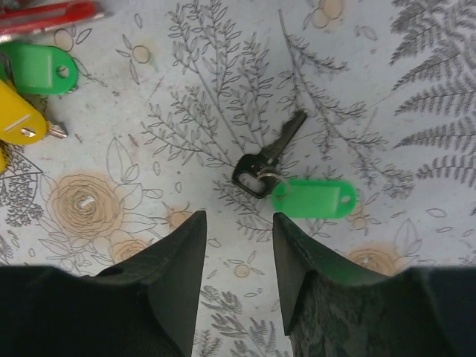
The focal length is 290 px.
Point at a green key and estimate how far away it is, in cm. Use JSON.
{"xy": [45, 70], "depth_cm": 13.5}
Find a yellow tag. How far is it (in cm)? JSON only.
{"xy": [24, 126], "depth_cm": 13.5}
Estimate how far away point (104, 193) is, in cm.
16.0
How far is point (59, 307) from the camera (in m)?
0.035
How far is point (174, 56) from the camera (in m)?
0.140
